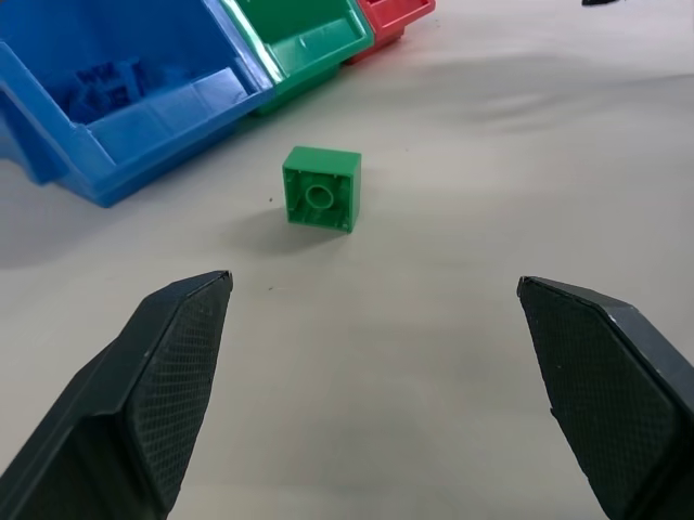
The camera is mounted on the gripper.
**Question:** Which is the far one, point (x=334, y=178) or point (x=174, y=494)?
**Answer:** point (x=334, y=178)

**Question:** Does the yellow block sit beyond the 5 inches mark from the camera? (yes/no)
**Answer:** no yellow block in view

**Question:** How far is the green block from me, looking through this camera in inches?
**Answer:** roughly 7.5 inches

